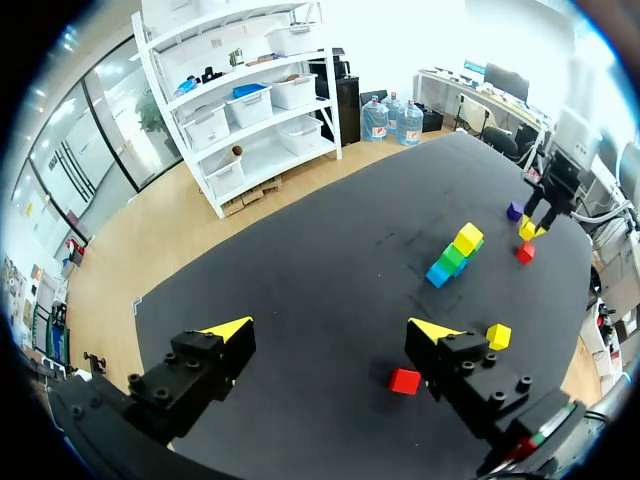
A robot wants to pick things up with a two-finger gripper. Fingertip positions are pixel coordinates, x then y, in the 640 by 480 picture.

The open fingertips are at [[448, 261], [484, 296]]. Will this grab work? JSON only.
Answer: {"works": false, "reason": "misses"}

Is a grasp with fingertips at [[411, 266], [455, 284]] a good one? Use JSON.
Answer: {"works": false, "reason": "slips"}

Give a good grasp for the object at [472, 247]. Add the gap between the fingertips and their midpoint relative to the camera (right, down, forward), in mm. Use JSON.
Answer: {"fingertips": [[446, 238], [471, 263]], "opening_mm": 53, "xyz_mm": [187, 9, 262]}

